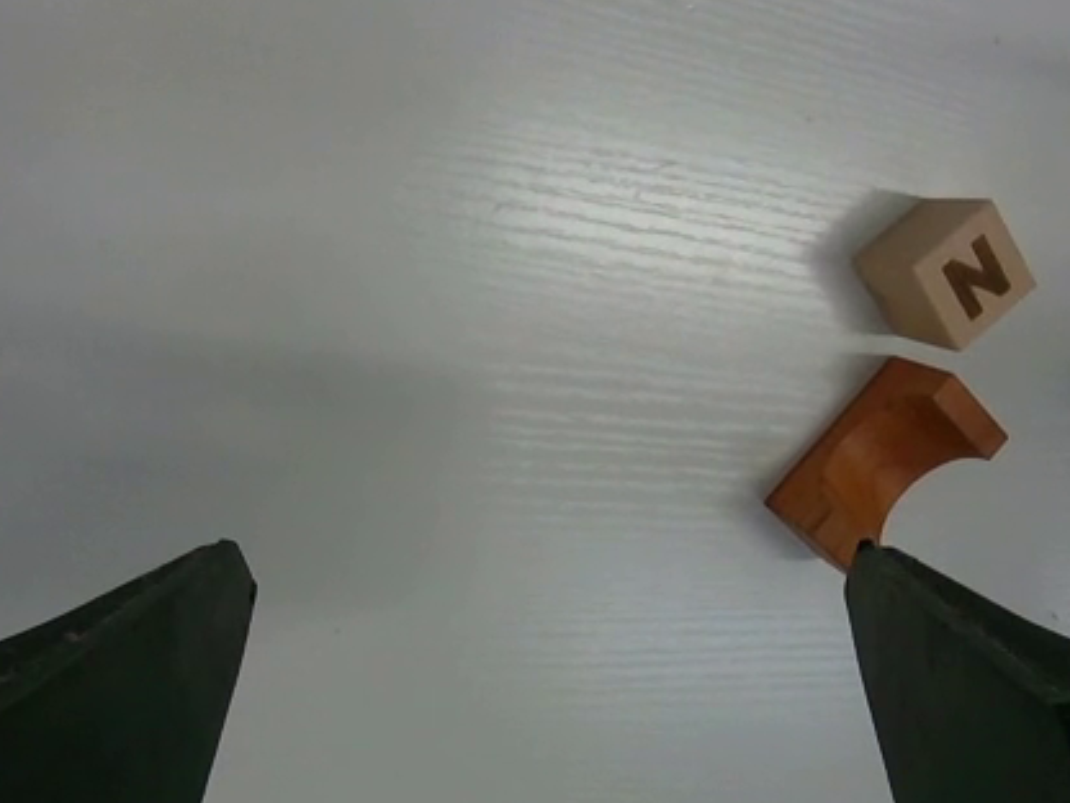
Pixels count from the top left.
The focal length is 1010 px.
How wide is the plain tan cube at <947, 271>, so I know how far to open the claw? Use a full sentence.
A grasp on the plain tan cube at <947, 271> requires a jaw opening of about 4.1 centimeters.
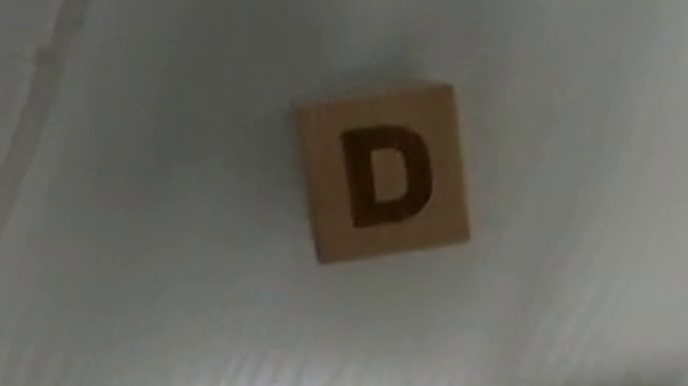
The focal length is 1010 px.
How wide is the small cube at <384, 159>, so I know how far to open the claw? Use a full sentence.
A grasp on the small cube at <384, 159> requires a jaw opening of about 2.9 centimeters.
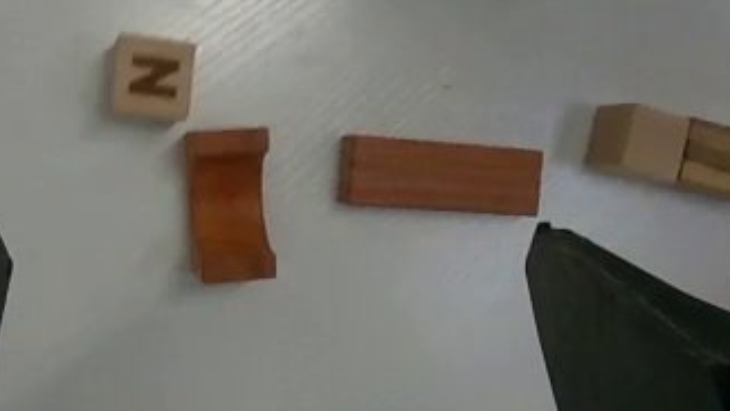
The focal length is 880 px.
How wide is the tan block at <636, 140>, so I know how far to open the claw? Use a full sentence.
A grasp on the tan block at <636, 140> requires a jaw opening of about 4.0 centimeters.
